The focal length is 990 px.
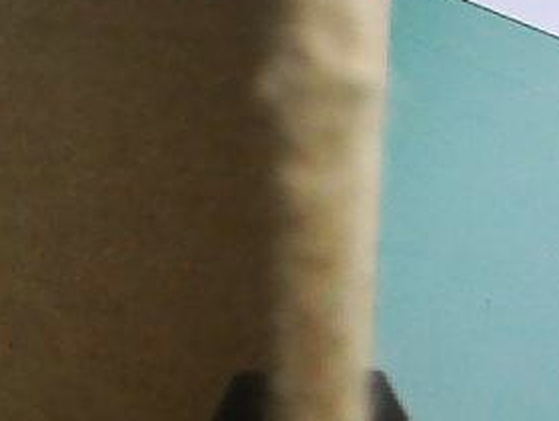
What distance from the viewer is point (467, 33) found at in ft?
2.21

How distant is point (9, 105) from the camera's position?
0.15m

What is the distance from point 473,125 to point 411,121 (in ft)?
0.13

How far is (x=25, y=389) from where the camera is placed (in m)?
0.17

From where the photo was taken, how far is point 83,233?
6.28 inches

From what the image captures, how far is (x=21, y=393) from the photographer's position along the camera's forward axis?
0.17 metres

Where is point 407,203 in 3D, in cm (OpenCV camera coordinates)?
(7.8, -0.4, 59.8)

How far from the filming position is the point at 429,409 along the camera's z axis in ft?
1.74

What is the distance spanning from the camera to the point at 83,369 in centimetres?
16.4

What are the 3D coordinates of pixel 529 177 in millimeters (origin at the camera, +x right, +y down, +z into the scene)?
(156, -21, 613)

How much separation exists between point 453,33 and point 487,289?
7.78 inches

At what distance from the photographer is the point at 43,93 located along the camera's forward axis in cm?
15.5

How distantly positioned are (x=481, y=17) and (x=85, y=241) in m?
0.57

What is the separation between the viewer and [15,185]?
6.22 inches

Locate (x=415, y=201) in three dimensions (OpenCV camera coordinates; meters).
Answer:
(0.083, -0.006, 0.599)

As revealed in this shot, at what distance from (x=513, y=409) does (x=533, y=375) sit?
0.02 m
